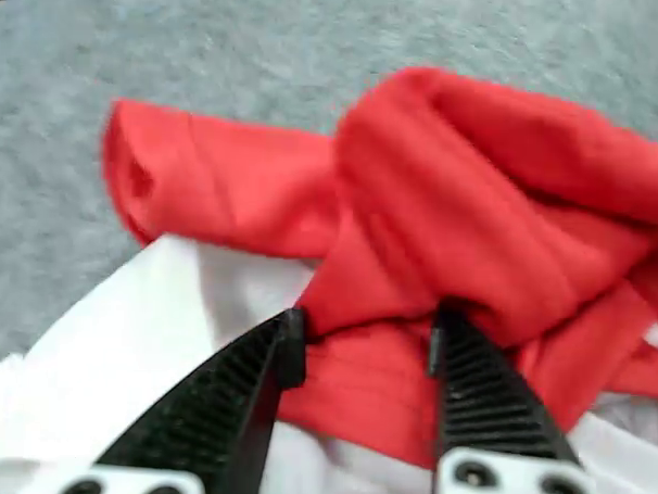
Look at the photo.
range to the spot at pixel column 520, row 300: 4.8 inches
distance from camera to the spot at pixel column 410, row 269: 5.0 inches
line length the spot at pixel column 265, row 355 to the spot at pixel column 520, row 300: 2.5 inches
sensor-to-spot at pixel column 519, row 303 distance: 4.8 inches
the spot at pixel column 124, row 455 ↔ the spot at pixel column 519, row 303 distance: 3.6 inches
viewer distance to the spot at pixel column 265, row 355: 4.5 inches
